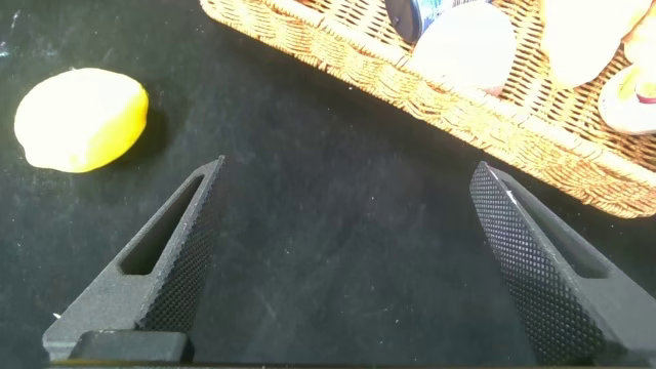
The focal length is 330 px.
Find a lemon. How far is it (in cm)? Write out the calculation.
Pixel: (80, 113)
Edges: (81, 69), (81, 171)
Size in pixels = 171 − 69 = 102 px
Physical size ≈ 7.5 cm
Depth = focal length × physical size / size in pixels = 330 × 7.5 / 102 = 24.3 cm
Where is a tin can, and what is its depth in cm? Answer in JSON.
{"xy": [413, 14], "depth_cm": 22.9}
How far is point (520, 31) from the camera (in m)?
0.26
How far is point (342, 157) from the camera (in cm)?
26.1
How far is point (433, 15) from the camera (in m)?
0.23
